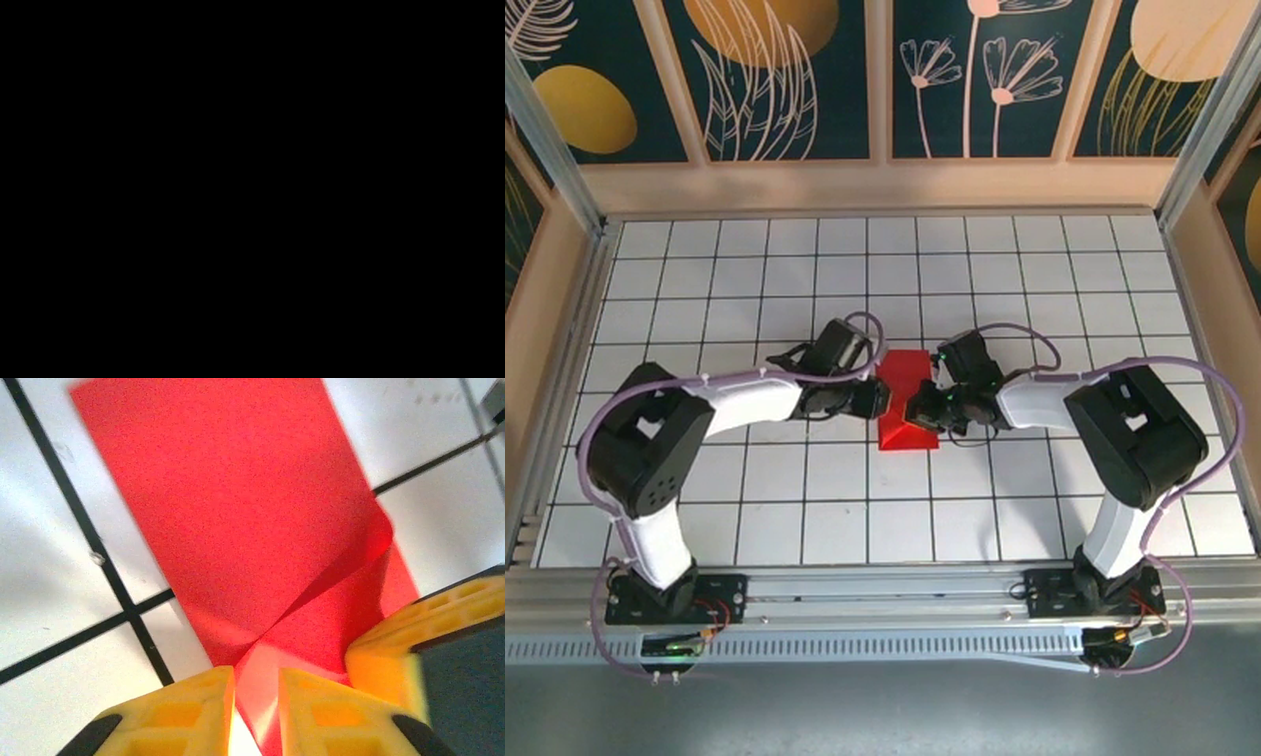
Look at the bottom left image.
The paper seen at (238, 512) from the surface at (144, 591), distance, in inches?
About 1.7 in
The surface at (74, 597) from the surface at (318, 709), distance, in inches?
About 3.1 in
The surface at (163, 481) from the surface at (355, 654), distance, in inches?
About 3.8 in
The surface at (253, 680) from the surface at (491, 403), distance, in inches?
About 7.8 in
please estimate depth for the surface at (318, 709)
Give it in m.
About 0.070 m
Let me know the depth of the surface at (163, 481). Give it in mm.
About 109 mm
